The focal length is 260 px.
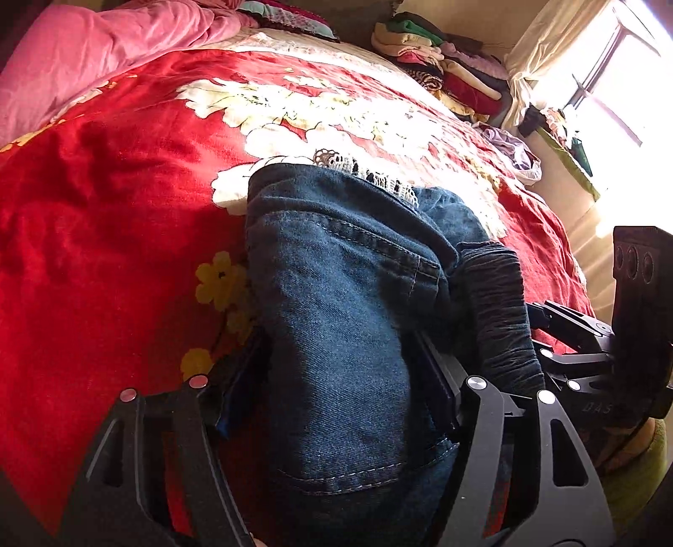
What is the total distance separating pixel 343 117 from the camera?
0.831 feet

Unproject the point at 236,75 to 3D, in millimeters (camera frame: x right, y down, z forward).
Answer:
(-125, -243, 240)

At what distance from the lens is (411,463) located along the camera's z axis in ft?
0.193

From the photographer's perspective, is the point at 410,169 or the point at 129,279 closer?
the point at 129,279

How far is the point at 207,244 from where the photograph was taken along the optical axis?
4.56 inches

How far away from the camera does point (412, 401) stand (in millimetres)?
72

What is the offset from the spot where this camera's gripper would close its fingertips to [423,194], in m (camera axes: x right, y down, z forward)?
(0.059, -0.084, 0.032)

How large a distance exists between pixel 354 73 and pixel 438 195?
47.9 centimetres

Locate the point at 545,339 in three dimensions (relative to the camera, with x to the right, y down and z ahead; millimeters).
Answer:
(196, 66, 178)

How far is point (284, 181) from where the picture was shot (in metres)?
0.109

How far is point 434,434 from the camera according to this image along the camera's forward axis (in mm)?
68

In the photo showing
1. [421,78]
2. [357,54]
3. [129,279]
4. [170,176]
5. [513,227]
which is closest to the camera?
[129,279]

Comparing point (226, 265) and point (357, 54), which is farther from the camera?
point (357, 54)

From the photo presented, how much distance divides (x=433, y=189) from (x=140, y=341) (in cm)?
19.8

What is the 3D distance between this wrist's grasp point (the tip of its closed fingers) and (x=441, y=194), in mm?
129

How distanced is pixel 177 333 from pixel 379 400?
0.276 ft

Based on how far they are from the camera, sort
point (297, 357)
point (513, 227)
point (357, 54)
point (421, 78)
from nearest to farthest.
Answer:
point (297, 357) < point (513, 227) < point (357, 54) < point (421, 78)

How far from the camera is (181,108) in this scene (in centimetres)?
14.0

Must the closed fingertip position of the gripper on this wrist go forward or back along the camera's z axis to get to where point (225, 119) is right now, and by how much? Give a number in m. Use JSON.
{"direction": "forward", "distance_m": 0.032}

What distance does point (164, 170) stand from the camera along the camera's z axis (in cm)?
12.3

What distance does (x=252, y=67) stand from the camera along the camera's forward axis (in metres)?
0.300

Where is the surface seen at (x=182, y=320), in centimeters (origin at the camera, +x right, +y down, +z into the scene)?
(-6.6, 2.2, 9.6)

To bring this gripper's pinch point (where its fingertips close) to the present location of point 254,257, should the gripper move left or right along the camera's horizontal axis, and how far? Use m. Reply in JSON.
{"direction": "left", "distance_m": 0.029}

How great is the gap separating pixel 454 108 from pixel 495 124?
0.375 metres

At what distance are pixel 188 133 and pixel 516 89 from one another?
2.066 m

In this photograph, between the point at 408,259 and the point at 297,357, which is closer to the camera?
the point at 297,357

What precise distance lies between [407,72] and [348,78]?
45.20 inches
